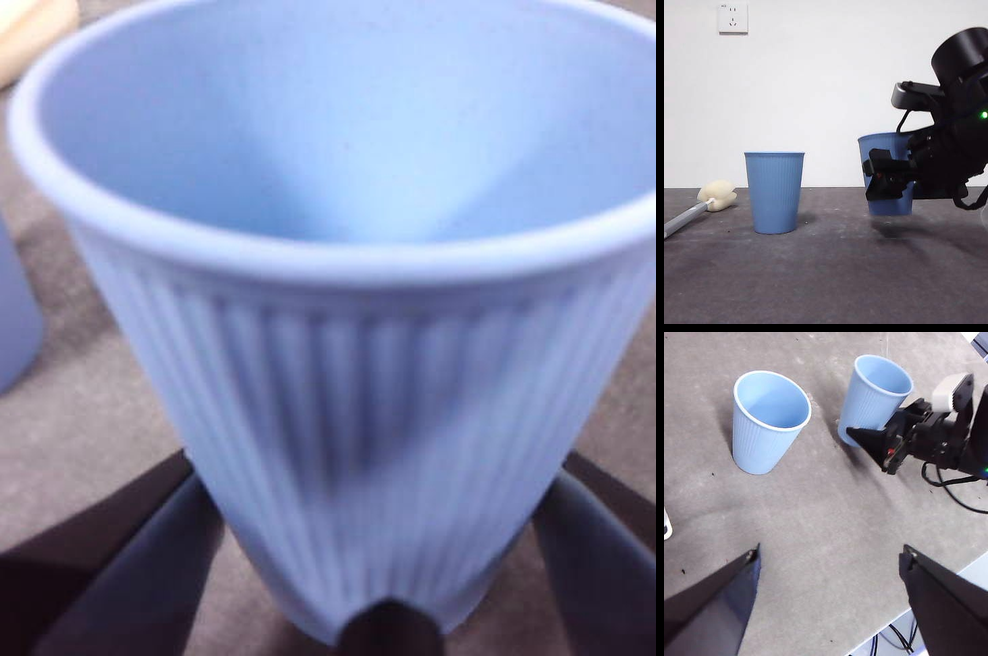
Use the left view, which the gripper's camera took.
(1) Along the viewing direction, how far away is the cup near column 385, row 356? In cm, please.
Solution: 5.2 cm
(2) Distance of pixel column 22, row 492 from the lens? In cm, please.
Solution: 18.5 cm
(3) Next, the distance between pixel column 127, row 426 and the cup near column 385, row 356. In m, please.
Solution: 0.161 m
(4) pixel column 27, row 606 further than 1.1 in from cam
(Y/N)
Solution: Y
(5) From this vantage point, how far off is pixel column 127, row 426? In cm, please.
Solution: 19.6 cm
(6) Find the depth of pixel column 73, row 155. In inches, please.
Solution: 2.8 in
